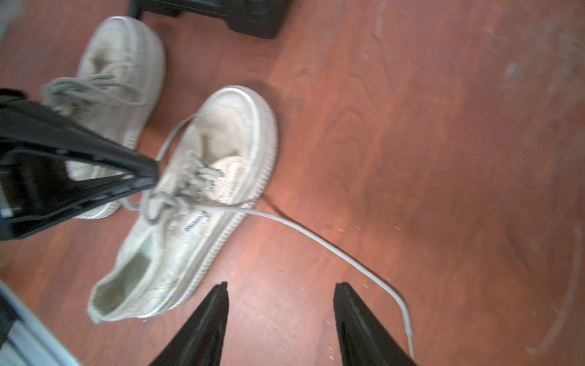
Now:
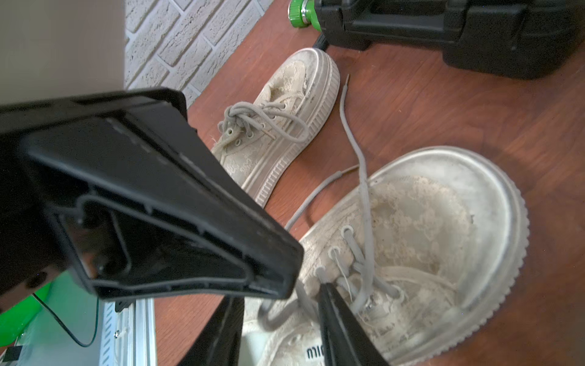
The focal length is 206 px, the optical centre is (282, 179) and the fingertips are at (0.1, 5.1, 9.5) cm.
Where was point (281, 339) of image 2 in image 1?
[163, 225]
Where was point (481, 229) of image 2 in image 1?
[247, 124]
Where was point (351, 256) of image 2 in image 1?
[195, 166]
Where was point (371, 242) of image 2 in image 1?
[205, 153]
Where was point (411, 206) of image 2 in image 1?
[221, 125]
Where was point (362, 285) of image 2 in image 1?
[205, 178]
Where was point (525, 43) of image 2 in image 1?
[256, 18]
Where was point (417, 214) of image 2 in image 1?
[225, 129]
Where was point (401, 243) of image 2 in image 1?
[221, 148]
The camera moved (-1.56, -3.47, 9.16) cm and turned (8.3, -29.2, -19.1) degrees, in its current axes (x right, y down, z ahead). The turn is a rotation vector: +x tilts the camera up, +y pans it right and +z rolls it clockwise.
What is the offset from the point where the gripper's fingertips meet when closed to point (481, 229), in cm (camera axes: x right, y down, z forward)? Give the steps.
Same point in image 1: (247, 124)
Lens distortion: small
With the camera's turn undone = (247, 124) rotated by (-8.3, 29.2, 19.1) degrees = (369, 162)
Parallax in x = 369 - 481 = -112 px
Pixels from centre = 369 - 282 = 87 px
Depth = (focal length * move right - pixels from centre * move ahead) / parallax = (206 * (-1.56) - 87 * 9.16) / (-112) = (-321.36 - 796.92) / (-112) = -1118.28 / (-112) = 10.0 cm
Right of the camera = (x - centre x) * depth / focal length = (481 - 282) * 10.0 / 206 = 9.7 cm
Down from the camera = (y - centre y) * depth / focal length = (229 - 179) * 10.0 / 206 = 2.4 cm
From the fingertips = (right, down, depth) - fingertips = (9.7, 2.4, 10.0) - (0.1, 5.1, 9.5) = (9.6, -2.7, 0.5) cm
Between the fingers? no
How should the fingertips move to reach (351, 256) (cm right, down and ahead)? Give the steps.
Same point in image 1: (195, 166)
Lens distortion: small, but non-square pixels can throw off triangulation
Depth by eye ~ 12.6 cm
Right of the camera ~ 4.2 cm
Down from the camera ~ 4.4 cm
From the fingertips = (right, down, depth) - fingertips = (4.2, 4.4, 12.6) - (0.1, 5.1, 9.5) = (4.1, -0.7, 3.1) cm
Between the fingers? no
